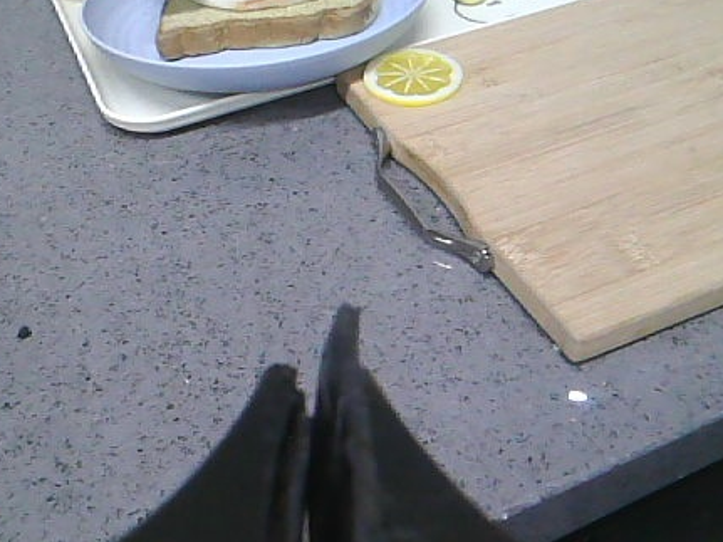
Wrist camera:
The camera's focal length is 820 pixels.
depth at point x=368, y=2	511 millimeters
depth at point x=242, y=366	350 millimeters
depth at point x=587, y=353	341 millimeters
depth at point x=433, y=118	447 millimeters
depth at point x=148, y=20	541 millimeters
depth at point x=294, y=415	110 millimeters
